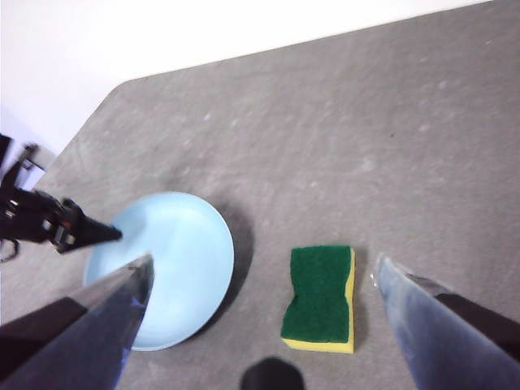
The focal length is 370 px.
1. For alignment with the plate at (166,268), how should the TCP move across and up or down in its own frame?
Move 0.138m to the left and 0.210m down.
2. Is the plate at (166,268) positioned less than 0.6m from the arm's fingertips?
Yes
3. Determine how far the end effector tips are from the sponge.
0.246m in a straight line.
